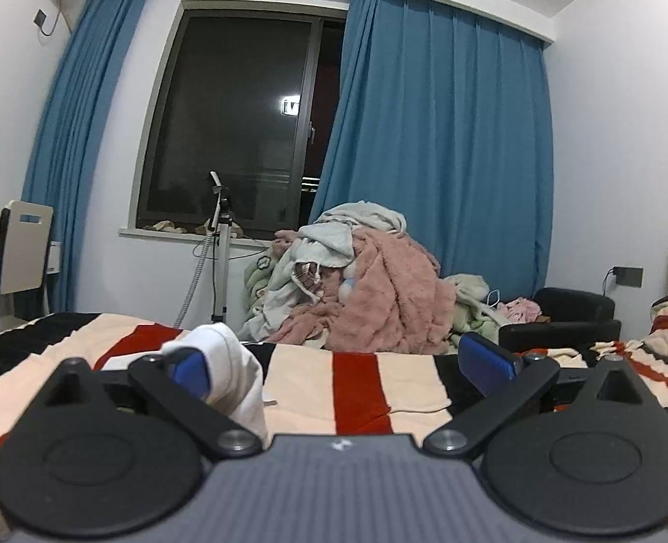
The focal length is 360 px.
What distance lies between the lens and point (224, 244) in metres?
1.47

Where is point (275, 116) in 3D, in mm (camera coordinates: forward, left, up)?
(1901, 338, 876)

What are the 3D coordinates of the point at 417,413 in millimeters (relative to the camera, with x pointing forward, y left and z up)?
(531, -130, -226)

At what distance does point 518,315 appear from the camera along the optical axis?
1476mm

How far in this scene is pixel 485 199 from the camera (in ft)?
6.18

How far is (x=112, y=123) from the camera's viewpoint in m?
1.67

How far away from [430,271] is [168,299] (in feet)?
4.28

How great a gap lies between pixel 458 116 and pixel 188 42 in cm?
169.4

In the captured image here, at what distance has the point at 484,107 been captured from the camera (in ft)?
6.04

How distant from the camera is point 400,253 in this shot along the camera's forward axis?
4.432 ft

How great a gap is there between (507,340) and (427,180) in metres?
0.99

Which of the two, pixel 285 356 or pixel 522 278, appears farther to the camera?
pixel 522 278

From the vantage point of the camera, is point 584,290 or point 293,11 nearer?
point 584,290

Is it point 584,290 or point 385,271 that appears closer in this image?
point 385,271

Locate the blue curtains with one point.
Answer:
(435, 143)

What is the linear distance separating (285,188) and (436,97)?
997mm

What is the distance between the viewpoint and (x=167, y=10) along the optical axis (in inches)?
64.79

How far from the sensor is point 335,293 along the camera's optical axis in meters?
1.34
